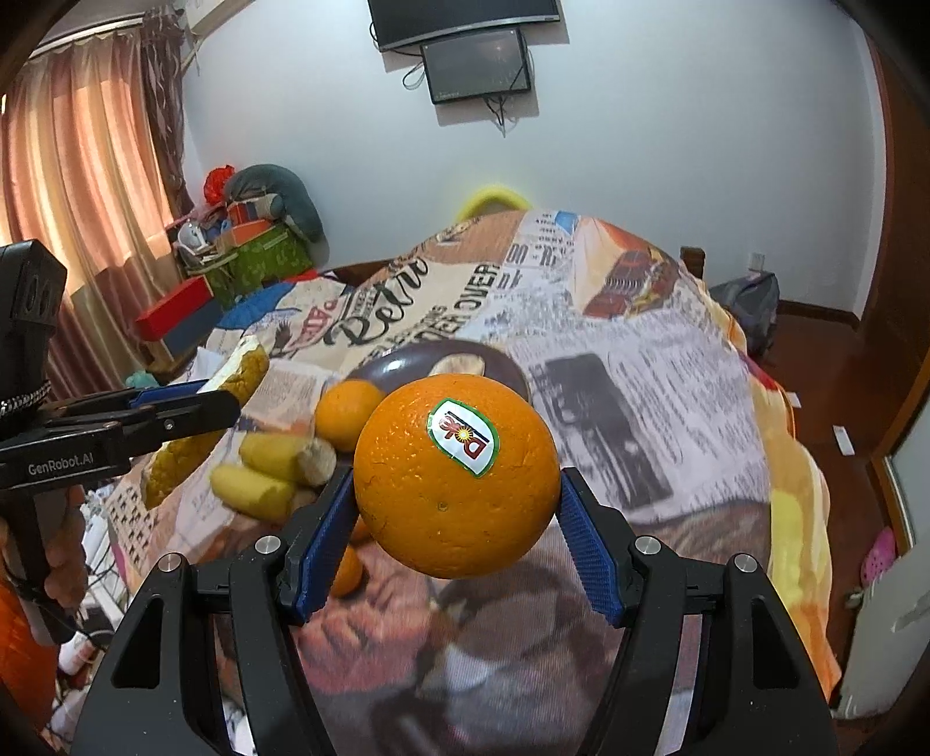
Q: Hmm, which would you say is smaller in real life, the small orange near [457, 463] or the sticker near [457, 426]?
A: the sticker
Q: To be at the small orange near [457, 463], must the round dark plate near [408, 363] go farther from the camera or closer to it?
A: closer
Q: With the camera as the reference point, is the round dark plate near [408, 363] farther or closer than the sticker?
A: farther
